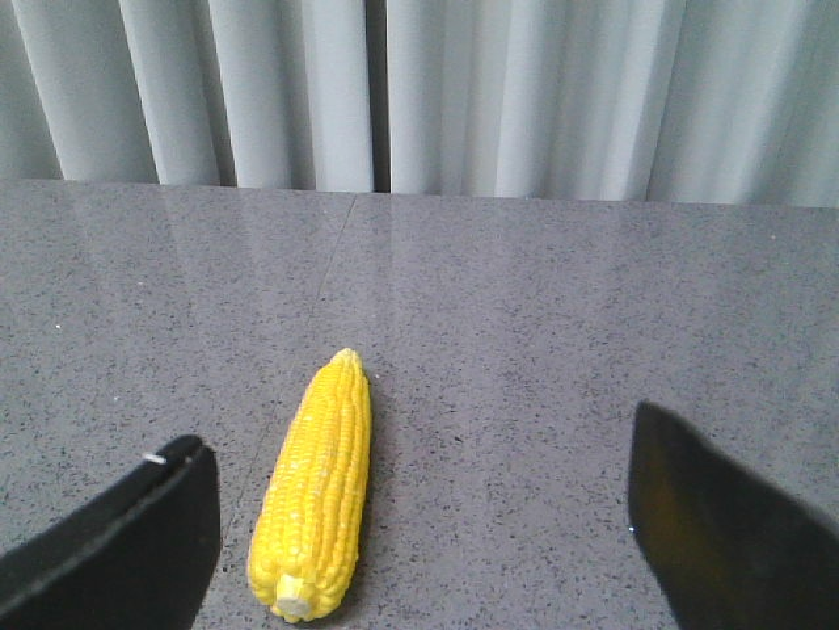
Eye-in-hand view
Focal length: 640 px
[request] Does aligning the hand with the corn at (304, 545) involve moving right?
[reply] Nope
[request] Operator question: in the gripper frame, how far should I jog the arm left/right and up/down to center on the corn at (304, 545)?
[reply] Left 2.1 inches, then down 5.3 inches
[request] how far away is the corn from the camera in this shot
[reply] 11.5 inches
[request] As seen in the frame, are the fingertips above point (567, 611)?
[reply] Yep
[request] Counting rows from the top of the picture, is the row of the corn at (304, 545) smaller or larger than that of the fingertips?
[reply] Larger
